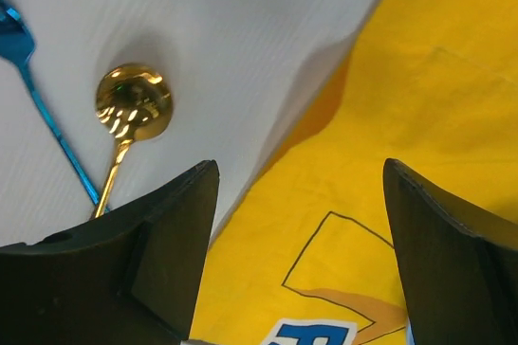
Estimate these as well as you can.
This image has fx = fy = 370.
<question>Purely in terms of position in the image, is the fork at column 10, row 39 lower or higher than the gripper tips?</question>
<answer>higher</answer>
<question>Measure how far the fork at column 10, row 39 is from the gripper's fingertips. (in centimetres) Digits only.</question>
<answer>17.7</answer>
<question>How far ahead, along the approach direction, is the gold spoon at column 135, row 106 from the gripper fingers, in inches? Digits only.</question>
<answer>2.2</answer>
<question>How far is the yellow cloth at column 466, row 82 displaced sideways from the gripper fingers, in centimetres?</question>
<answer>right: 10.5</answer>
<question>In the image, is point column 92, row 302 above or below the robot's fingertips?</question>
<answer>below</answer>
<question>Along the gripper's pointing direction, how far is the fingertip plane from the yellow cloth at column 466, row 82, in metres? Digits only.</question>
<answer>0.089</answer>
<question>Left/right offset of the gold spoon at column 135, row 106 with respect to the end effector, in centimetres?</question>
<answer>left: 9.2</answer>
